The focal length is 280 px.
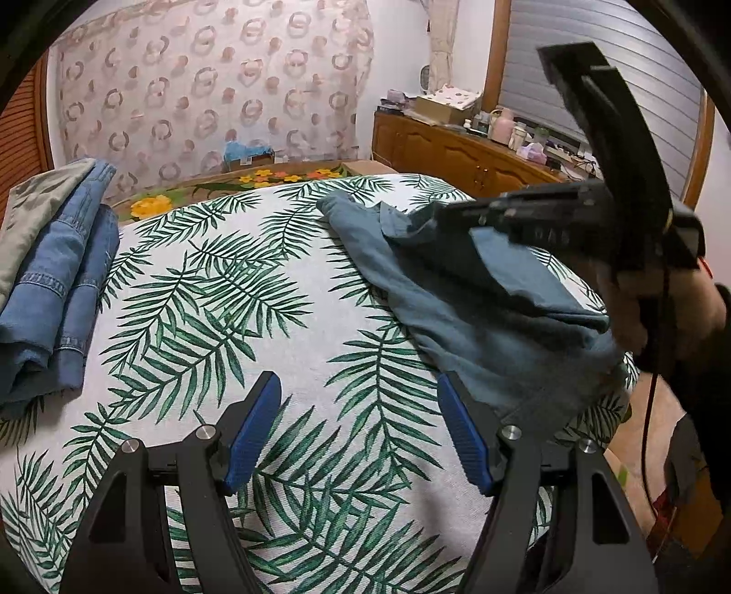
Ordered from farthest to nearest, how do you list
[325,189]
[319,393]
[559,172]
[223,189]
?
[559,172] > [223,189] > [325,189] > [319,393]

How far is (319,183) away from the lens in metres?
0.37

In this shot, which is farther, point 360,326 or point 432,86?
point 432,86

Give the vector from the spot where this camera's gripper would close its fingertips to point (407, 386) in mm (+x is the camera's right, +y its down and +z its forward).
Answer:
(30, 13, 37)

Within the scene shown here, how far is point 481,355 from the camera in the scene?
6.90 inches

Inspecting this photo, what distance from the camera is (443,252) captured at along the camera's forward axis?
21.6cm

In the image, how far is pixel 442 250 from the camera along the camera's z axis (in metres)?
0.21

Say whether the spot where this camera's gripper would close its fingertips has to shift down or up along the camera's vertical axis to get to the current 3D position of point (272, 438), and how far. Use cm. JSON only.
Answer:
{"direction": "down", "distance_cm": 3.4}

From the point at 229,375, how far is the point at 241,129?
1873 millimetres

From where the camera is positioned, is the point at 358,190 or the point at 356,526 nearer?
the point at 356,526

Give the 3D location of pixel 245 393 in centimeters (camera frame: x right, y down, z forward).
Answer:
(-6.7, 5.0, 15.1)

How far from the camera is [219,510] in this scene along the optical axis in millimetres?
47

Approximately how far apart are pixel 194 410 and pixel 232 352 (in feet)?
0.16

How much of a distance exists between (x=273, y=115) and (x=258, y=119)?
0.10m

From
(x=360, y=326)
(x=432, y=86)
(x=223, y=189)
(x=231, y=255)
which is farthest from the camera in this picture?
(x=432, y=86)

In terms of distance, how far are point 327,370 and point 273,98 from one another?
192.3 cm

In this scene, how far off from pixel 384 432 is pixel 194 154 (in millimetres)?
1942

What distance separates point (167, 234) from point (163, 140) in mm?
1669

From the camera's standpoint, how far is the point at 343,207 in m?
0.28

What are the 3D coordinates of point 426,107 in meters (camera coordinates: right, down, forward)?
(0.431, -1.291, 1.442)

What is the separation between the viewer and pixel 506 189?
1185 mm

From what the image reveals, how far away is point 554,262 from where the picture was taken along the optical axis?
11.75 inches

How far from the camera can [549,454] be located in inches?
2.50

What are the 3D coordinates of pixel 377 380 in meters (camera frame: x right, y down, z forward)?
(0.011, 0.044, 0.169)

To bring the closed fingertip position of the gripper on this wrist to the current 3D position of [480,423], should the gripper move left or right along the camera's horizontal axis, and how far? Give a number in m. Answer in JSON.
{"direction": "right", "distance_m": 0.039}

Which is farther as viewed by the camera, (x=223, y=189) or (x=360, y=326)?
(x=223, y=189)

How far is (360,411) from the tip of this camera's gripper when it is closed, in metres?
0.03
